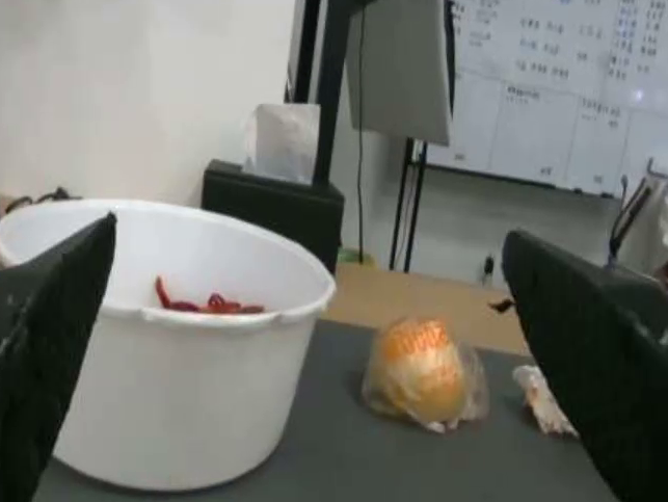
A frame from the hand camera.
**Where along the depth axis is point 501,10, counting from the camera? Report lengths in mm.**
2897 millimeters

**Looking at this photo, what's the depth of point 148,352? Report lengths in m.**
0.252 meters

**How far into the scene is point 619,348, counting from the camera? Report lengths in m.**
0.100 meters

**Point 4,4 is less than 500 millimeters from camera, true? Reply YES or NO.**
NO

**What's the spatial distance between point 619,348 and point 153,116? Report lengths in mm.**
785 millimeters

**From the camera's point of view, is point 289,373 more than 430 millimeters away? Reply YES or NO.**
NO

